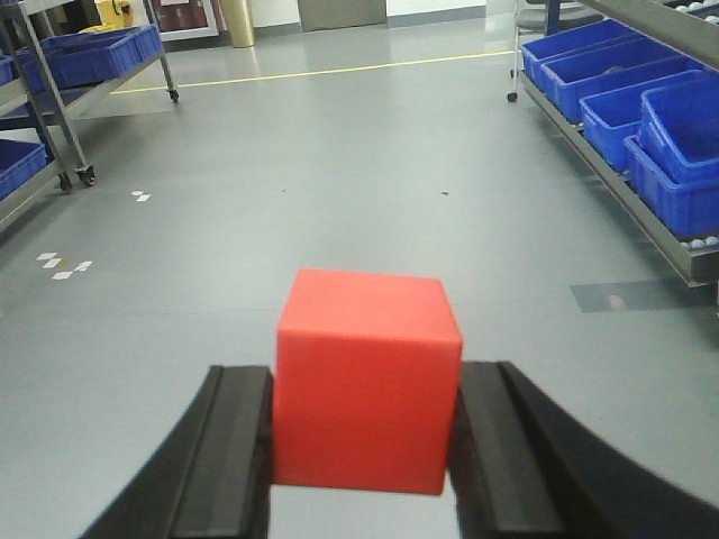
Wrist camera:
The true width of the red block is 3cm.
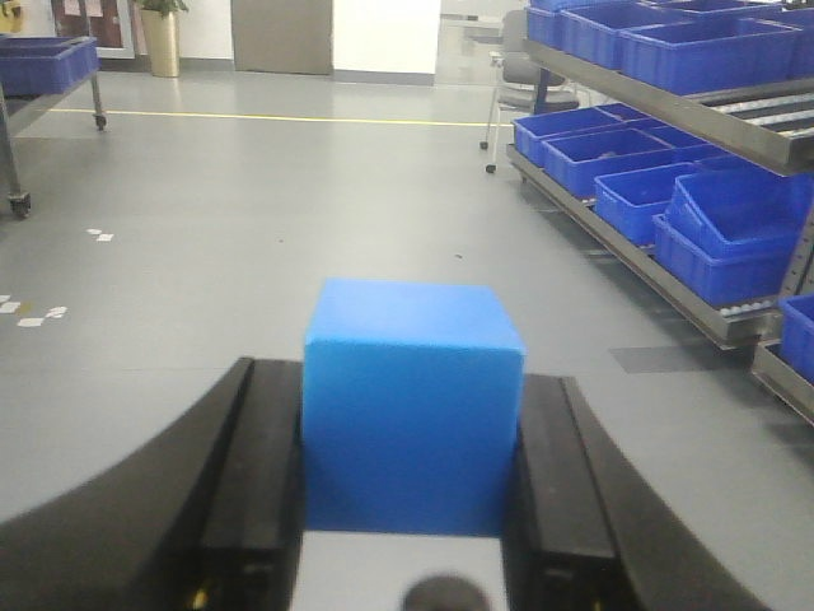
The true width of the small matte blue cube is 3cm.
